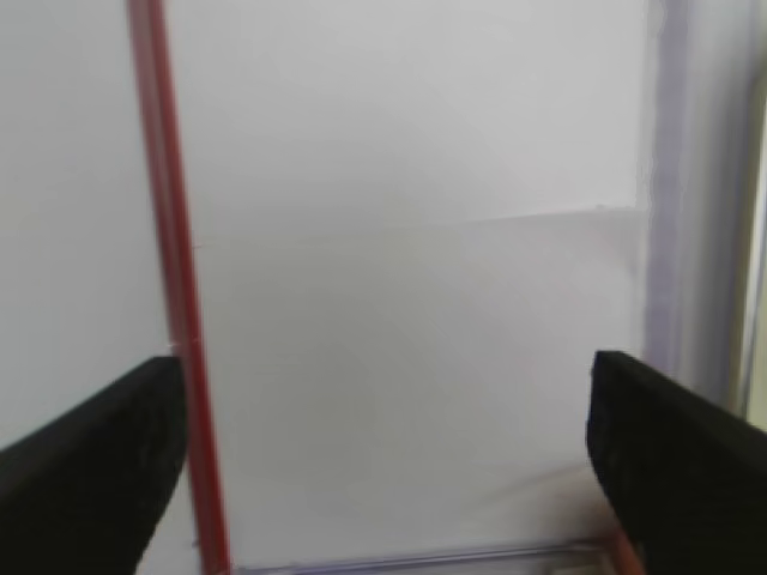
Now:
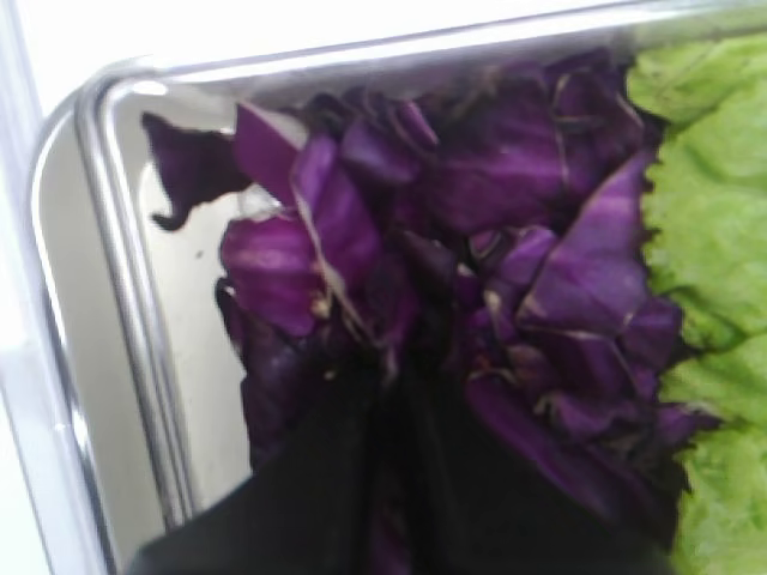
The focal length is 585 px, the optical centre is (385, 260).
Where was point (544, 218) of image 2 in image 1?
out of view
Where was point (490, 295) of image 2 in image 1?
out of view
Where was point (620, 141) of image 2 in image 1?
out of view
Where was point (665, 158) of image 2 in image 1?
out of view
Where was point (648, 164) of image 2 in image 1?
out of view
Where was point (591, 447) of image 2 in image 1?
out of view
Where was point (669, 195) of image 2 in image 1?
out of view
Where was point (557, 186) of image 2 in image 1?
out of view
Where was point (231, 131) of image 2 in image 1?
out of view
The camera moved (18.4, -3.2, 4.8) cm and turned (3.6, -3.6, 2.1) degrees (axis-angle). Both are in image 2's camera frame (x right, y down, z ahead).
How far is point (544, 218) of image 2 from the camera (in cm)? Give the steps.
Match in image 1: out of view, so can't triangulate
Depth by eye ≈ 11.3 cm
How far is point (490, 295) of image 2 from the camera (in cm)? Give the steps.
Match in image 1: out of view, so can't triangulate
Depth by eye ≈ 12.0 cm
